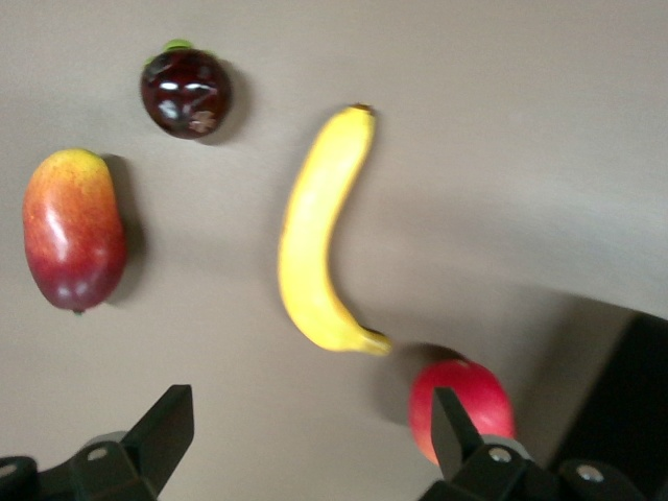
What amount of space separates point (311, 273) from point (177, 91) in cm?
15.0

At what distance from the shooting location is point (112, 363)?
358 mm

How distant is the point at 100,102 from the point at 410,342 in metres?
0.314

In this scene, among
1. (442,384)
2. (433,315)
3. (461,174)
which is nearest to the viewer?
(442,384)

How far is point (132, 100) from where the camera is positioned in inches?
12.29

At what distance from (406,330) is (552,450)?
169mm

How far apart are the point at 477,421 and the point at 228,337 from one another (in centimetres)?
20.7

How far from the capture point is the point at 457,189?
1.023 feet

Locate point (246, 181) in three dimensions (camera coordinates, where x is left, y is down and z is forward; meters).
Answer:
(0.072, -0.058, 0.320)

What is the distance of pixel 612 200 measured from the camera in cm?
30.7

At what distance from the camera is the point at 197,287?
0.339m

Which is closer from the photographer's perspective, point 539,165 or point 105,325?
point 539,165

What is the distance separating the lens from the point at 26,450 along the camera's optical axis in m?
0.380

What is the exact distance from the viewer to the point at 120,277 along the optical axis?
0.318 m

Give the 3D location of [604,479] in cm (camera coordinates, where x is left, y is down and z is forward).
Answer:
(-6.2, 5.2, 9.3)

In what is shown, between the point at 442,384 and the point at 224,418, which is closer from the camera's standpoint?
the point at 442,384

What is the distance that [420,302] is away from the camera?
0.331 metres
